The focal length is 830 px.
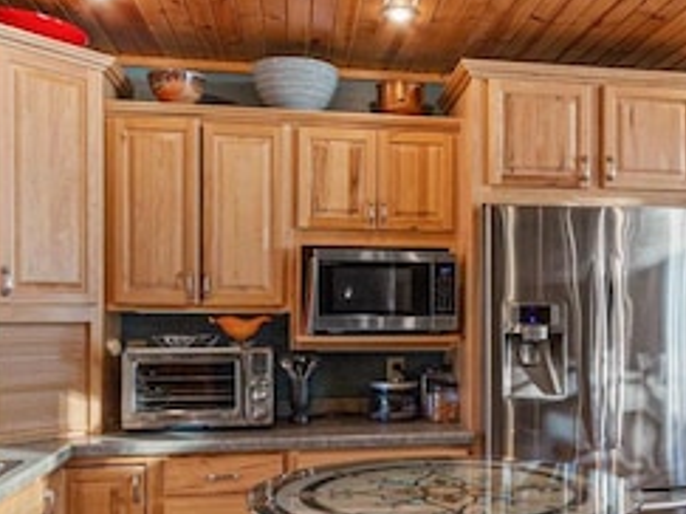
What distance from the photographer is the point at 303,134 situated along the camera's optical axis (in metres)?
3.46

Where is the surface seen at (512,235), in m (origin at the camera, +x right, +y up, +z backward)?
(0.66, 0.08, -3.11)

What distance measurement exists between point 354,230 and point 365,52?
2.68 feet

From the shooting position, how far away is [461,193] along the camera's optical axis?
341 cm

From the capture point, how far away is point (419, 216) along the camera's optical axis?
349 cm

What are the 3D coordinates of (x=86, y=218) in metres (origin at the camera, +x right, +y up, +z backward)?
(-0.91, 0.13, -3.22)

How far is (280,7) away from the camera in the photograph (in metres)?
3.20

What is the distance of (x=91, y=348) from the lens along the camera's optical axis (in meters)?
3.26

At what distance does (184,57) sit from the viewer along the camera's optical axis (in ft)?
12.6

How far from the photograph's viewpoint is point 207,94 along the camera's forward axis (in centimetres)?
384

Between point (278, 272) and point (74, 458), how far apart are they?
3.32ft

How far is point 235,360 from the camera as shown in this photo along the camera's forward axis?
3.31m

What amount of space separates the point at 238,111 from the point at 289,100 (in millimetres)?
211

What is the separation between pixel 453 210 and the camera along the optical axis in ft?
11.5

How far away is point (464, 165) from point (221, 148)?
969 millimetres

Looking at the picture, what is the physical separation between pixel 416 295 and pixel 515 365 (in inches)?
20.0

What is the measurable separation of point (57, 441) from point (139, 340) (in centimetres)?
57

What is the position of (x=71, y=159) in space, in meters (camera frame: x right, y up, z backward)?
(-0.95, 0.34, -3.18)
